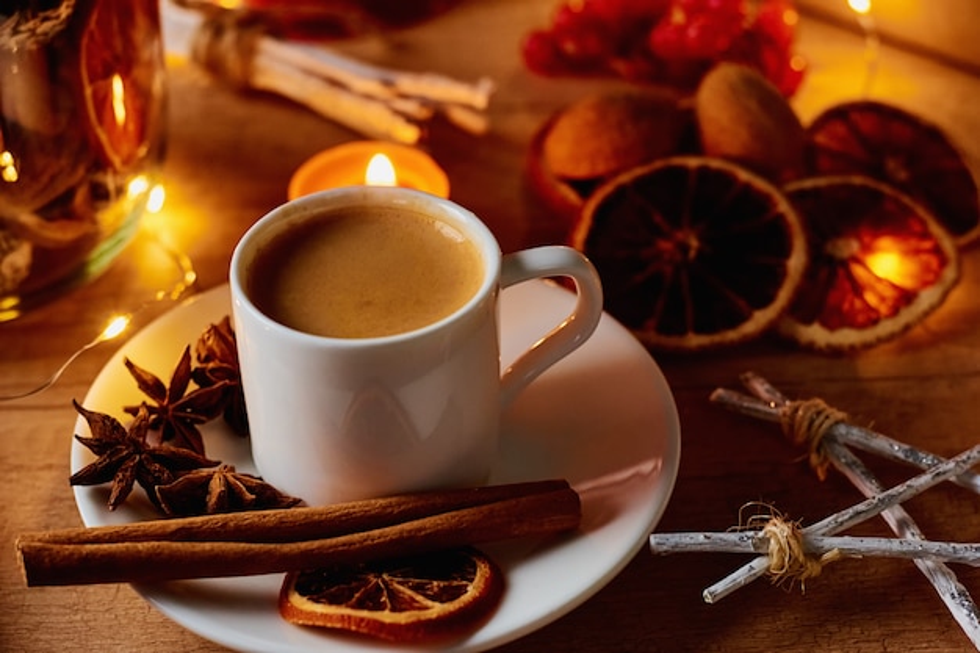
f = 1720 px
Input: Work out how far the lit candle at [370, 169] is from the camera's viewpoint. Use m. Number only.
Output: 0.470
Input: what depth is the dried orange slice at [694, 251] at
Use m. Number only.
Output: 0.457
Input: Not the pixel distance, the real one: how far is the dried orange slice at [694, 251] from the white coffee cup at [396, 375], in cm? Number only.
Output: 12.6
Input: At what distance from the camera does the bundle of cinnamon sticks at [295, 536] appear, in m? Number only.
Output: 0.370
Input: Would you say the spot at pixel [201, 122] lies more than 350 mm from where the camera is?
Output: yes
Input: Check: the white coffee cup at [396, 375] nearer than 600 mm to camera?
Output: yes
